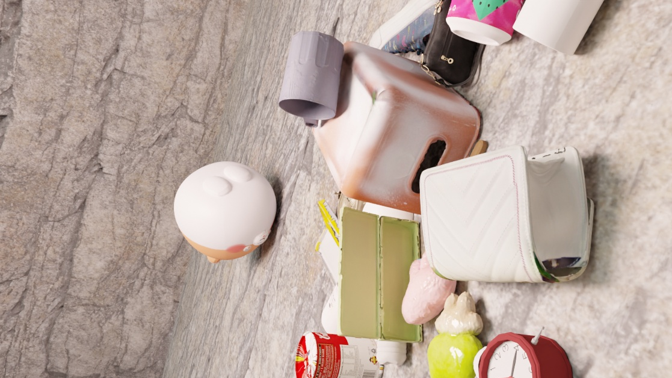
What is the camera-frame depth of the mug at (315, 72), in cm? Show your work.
Opposite edges: (324, 33), (307, 124)
Actual size parallel to the image plane ≈ 13.8 cm
Size in pixels = sqrt((324 - 307)^2 + (124 - 33)^2) = 93 px
Focal length ≈ 550 px
Depth = focal length * actual size / size in pixels = 550 * 13.8 / 93 = 81.6 cm
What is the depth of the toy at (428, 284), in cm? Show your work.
Opposite edges: (425, 252), (409, 323)
Actual size parallel to the image plane ≈ 10.0 cm
Size in pixels = sqrt((425 - 409)^2 + (323 - 252)^2) = 73 px
Depth = focal length * actual size / size in pixels = 550 * 10.0 / 73 = 75.3 cm
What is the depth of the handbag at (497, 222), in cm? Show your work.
Opposite edges: (420, 211), (594, 211)
Actual size parallel to the image plane ≈ 19.5 cm
Size in pixels = 594 - 420 = 174 px
Depth = focal length * actual size / size in pixels = 550 * 19.5 / 174 = 61.6 cm
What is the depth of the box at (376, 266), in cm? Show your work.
Opposite edges: (381, 216), (380, 339)
Actual size parallel to the image plane ≈ 17.7 cm
Size in pixels = sqrt((381 - 380)^2 + (339 - 216)^2) = 123 px
Depth = focal length * actual size / size in pixels = 550 * 17.7 / 123 = 79.1 cm
